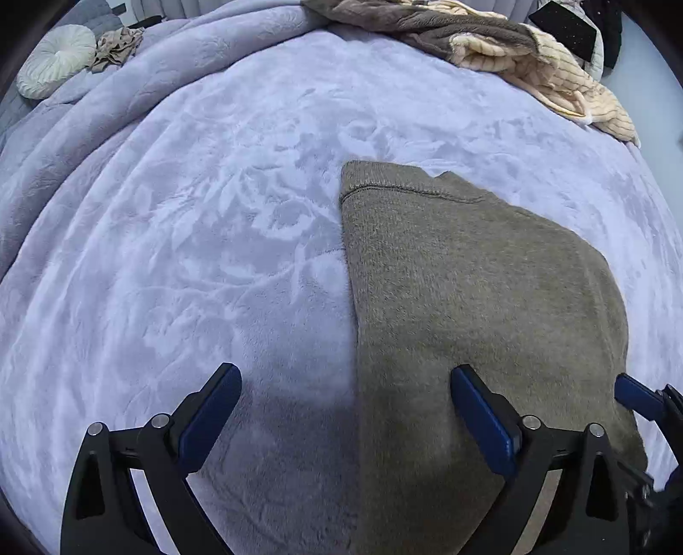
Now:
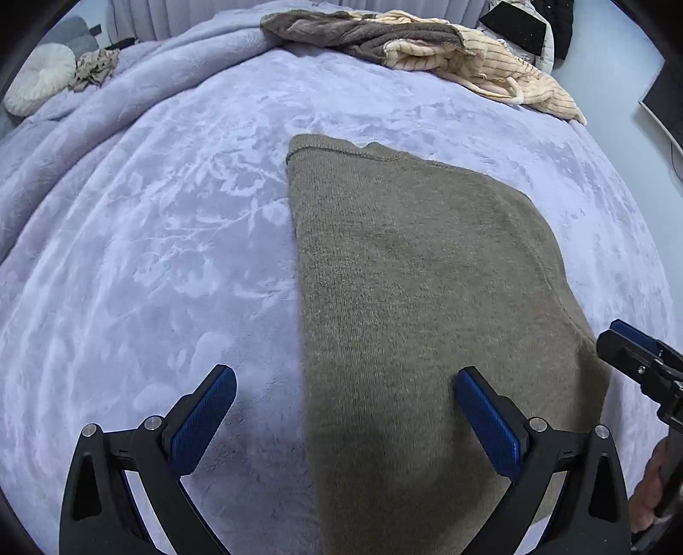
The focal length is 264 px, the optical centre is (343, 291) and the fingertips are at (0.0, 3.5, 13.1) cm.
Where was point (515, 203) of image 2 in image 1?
[598, 277]
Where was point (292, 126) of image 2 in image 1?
[349, 136]
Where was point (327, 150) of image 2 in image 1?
[395, 188]
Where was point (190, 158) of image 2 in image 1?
[212, 170]
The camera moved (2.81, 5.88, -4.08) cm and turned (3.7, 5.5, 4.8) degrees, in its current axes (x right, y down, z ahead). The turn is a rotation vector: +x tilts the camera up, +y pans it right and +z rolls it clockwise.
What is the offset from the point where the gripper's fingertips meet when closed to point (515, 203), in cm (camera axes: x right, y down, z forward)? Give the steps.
Match in image 1: (598, 277)
Lens distortion: too large to triangulate
Depth by eye ≈ 18.5 cm
Right of the camera ≈ 14.9 cm
Down from the camera ≈ -7.6 cm
Offset = (right, down, depth) - fingertips = (14.9, -7.6, 18.5) - (0.0, 3.5, 13.1) = (14.9, -11.1, 5.4) cm
Between the fingers? no
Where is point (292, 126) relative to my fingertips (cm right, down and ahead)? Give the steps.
Match in image 1: (349, 136)
Lens distortion: too large to triangulate
Depth by eye ≈ 22.0 cm
Right of the camera ≈ -5.1 cm
Down from the camera ≈ -16.3 cm
Offset = (right, down, depth) - fingertips = (-5.1, -16.3, 22.0) - (0.0, 3.5, 13.1) = (-5.1, -19.8, 8.9) cm
Between the fingers? no
